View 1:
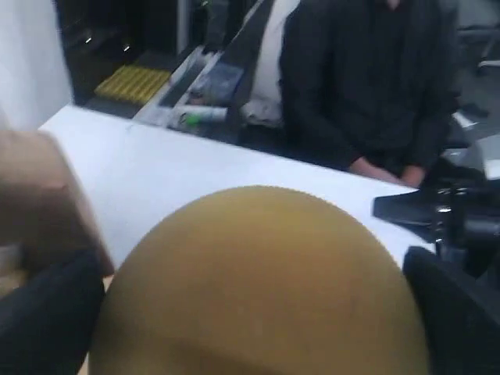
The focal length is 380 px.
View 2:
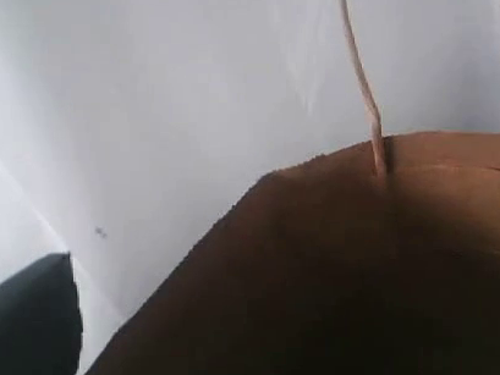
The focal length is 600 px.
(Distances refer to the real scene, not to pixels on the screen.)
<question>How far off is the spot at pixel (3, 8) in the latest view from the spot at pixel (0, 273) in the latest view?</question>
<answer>Approx. 212 mm</answer>
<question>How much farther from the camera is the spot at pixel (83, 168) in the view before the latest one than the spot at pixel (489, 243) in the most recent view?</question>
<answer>456 mm</answer>
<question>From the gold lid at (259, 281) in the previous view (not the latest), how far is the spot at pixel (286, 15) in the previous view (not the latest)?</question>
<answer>Approx. 1161 mm</answer>
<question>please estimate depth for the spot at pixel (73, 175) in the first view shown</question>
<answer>Approx. 373 mm</answer>
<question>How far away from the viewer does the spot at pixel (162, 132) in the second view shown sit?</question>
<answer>Approx. 506 mm</answer>
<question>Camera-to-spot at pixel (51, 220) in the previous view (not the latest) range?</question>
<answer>Approx. 398 mm</answer>
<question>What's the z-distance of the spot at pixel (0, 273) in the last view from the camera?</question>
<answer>Approx. 511 mm</answer>
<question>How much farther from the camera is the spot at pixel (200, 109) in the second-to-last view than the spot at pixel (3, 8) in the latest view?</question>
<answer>1598 mm</answer>
